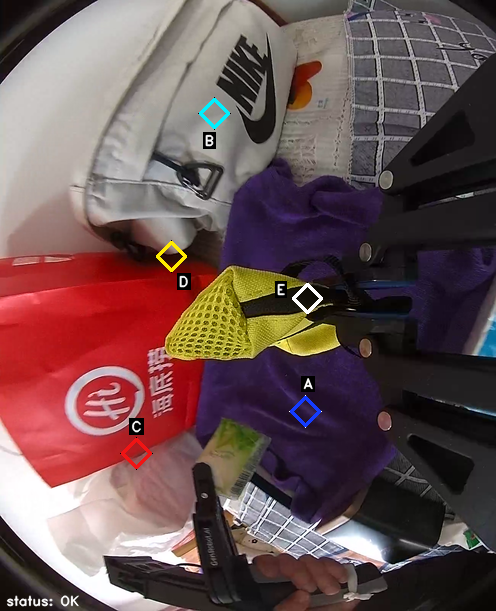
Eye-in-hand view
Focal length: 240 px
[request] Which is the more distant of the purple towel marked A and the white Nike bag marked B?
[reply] The purple towel.
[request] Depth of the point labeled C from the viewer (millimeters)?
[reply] 218 mm.
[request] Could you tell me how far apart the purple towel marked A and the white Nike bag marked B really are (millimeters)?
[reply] 285 mm.
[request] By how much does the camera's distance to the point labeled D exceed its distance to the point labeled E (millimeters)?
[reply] 155 mm.
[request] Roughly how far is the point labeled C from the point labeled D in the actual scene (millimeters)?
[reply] 248 mm.
